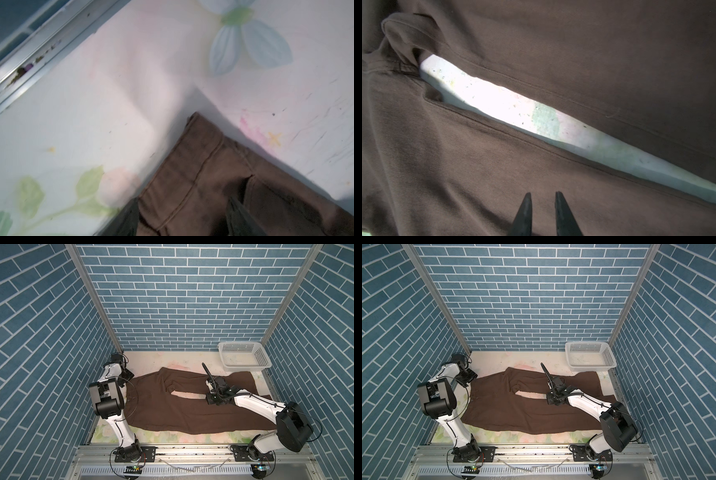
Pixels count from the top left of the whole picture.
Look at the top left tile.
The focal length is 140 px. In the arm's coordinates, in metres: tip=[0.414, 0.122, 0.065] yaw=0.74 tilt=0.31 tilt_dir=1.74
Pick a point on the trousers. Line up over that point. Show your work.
Trousers: at (204, 169)
Where the gripper would land: (172, 159)
Offset right in the picture ≈ 0.032 m
Offset up in the picture ≈ -0.010 m
Picture right, in the arm's axes = (cos(yaw), sin(yaw)) = (cos(0.74), sin(0.74)) = (0.738, 0.674)
Picture up, in the arm's axes = (-sin(yaw), cos(yaw)) = (-0.674, 0.738)
Move = offset right × picture right + offset up × picture up = 0.032 × (0.738, 0.674) + (-0.010) × (-0.674, 0.738) = (0.030, 0.014) m
Target = tip + move = (0.414, 0.122) + (0.030, 0.014) = (0.444, 0.136) m
Distance to move = √(0.030² + 0.014²) = 0.033 m
Already lined up (within 0.02 m)? 0.033 ≥ 0.02, so no
